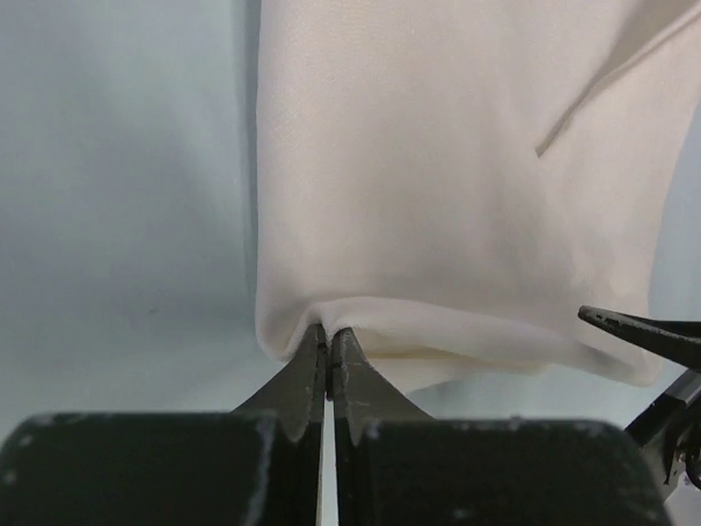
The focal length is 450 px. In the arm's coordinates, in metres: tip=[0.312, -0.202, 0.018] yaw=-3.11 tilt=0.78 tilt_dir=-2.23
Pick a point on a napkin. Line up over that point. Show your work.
Napkin: at (446, 174)
Where the gripper would land: (311, 323)
Gap right in the image ≈ 0.061 m
Gap up in the image ≈ 0.049 m
Image right, in the arm's axes = (cos(yaw), sin(yaw)) = (cos(-3.11), sin(-3.11)) = (-1.000, -0.032)
Image up, in the arm's axes = (-sin(yaw), cos(yaw)) = (0.032, -1.000)
Move = gap right × image right + gap up × image up = 0.061 × (-1.000, -0.032) + 0.049 × (0.032, -1.000) = (-0.059, -0.051) m
Goal = tip + move = (0.312, -0.202) + (-0.059, -0.051) = (0.253, -0.253) m
Length of the move = √((-0.059)² + (-0.051)²) = 0.078 m
Lined up already (within 0.02 m)? 0.078 ≥ 0.02, so no
